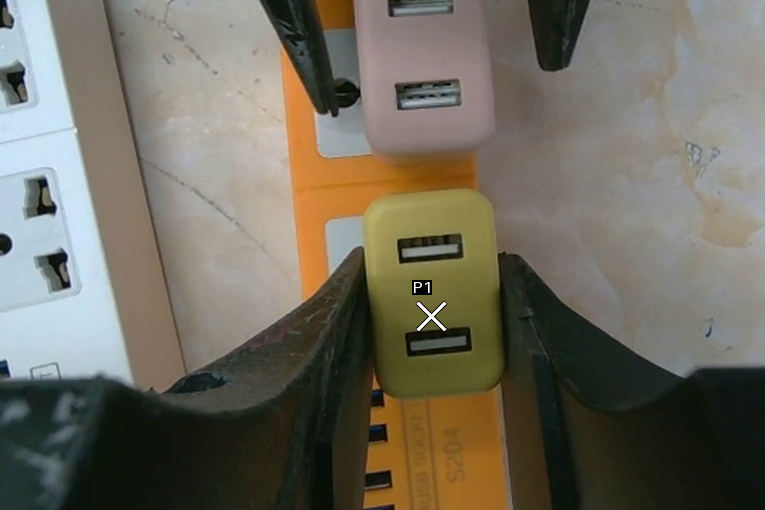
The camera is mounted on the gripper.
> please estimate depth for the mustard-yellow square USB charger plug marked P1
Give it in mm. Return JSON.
{"answer_mm": 118}
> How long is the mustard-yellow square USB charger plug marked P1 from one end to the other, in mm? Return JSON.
{"answer_mm": 39}
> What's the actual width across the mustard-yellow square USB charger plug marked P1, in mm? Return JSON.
{"answer_mm": 25}
